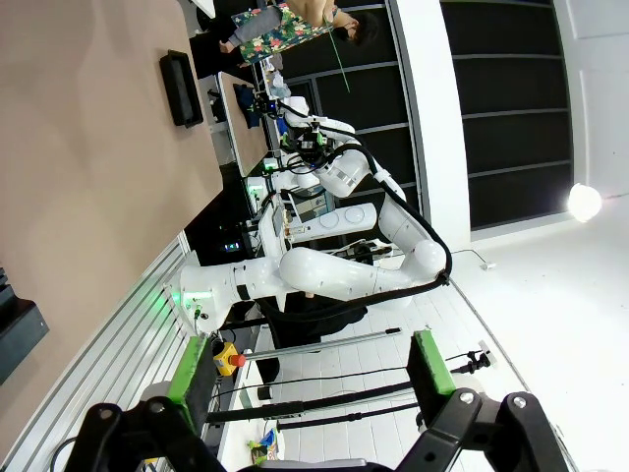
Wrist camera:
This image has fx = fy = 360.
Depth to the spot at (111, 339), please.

Its depth is about 580 mm.

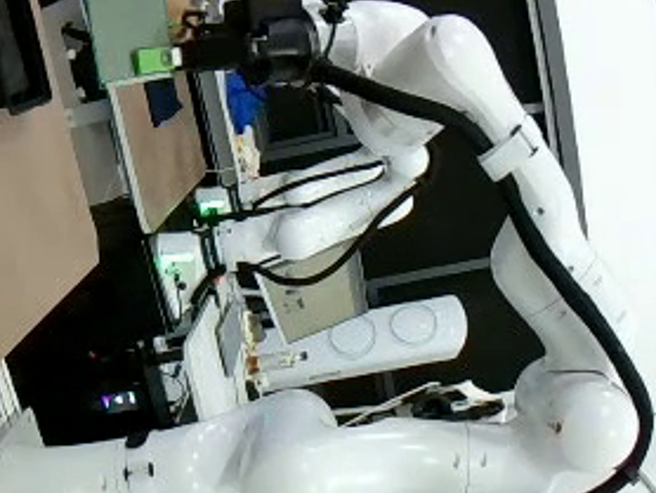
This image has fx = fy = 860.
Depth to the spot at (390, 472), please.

Its depth is about 861 mm.

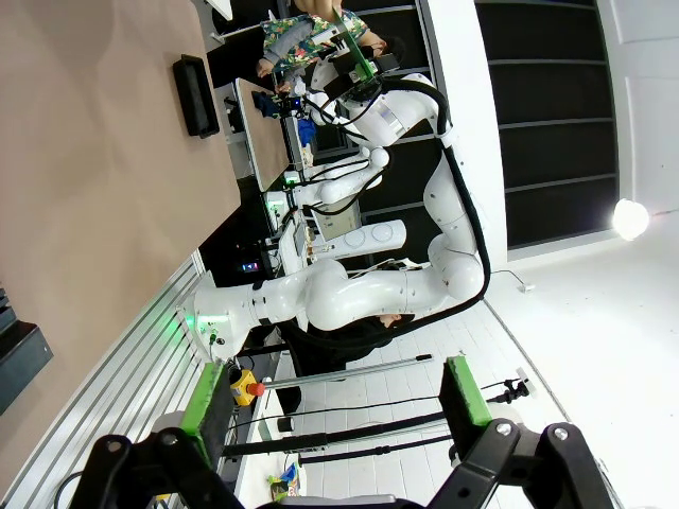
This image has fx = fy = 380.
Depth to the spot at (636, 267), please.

Its depth is about 4031 mm.

